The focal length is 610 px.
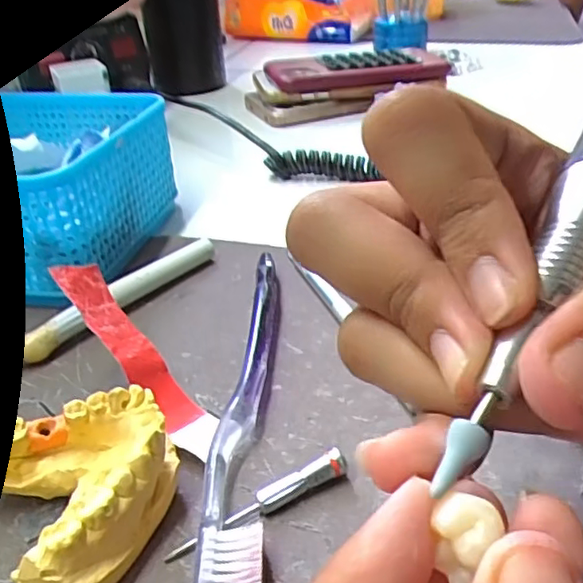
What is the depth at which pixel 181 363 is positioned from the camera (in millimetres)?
246

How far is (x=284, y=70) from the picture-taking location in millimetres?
491

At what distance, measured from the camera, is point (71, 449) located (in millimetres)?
193

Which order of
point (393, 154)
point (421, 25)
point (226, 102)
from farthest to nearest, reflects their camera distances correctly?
point (421, 25)
point (226, 102)
point (393, 154)

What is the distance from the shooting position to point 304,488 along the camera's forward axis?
0.188 m

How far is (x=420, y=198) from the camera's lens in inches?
4.27

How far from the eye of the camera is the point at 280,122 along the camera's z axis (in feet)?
1.581

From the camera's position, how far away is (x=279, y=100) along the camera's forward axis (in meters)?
0.490

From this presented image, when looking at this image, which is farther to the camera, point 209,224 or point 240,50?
point 240,50

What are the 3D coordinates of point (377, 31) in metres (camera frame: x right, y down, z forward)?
(0.091, -0.274, 0.641)

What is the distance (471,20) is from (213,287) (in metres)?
0.720

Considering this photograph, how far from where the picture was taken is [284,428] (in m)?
0.215

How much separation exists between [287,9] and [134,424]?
626 mm

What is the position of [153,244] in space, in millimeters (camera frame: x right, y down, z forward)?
(-76, -26, 333)

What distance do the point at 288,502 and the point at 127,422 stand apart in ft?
0.183

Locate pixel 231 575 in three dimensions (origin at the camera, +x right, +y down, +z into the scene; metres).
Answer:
(-0.015, 0.073, 0.157)

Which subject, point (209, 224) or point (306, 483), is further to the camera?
point (209, 224)

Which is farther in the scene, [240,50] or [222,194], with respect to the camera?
[240,50]

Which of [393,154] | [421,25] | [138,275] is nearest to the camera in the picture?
[393,154]

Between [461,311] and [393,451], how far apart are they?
0.087ft

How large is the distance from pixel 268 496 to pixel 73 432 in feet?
0.211

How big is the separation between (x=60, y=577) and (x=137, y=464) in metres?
0.033

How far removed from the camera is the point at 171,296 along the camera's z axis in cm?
28.6
